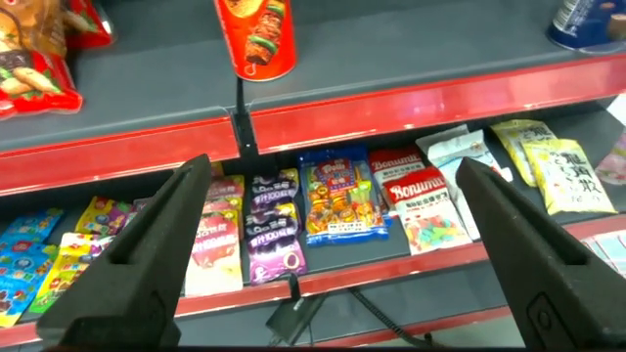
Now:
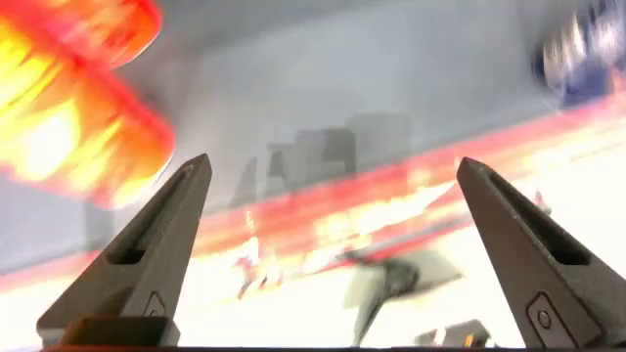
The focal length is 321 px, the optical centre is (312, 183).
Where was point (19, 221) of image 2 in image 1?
[174, 96]
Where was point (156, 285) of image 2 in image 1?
on the gripper
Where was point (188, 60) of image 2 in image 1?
[310, 25]
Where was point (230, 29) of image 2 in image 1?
[340, 14]
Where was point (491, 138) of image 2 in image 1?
[551, 67]
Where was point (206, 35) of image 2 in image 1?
[323, 16]
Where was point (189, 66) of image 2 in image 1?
[310, 28]
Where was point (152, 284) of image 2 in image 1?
on the gripper
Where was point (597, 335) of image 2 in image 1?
on the gripper
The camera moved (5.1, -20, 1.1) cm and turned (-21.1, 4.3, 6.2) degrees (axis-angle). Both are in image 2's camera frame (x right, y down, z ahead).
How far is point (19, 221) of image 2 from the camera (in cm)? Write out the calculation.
Same point in image 1: (174, 96)
Lens distortion: small
Corrected for the turn = (174, 96) rotated by (21.1, -4.3, -6.2) degrees = (96, -37)
Shift in y = -37 − 221 = -258 px
Pixels from centre = -37 − 183 = -220 px
Depth = (focal length × move down − pixels from centre × move ahead) / shift = (321 × (-20) − (-220) × 1.1) / (-258) = (-6420 − (-242)) / (-258) = -6178 / (-258) = 23.9 cm
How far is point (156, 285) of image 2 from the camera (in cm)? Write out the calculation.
Same point in image 1: it moves with the camera, so can't triangulate
Depth ≈ 7.9 cm
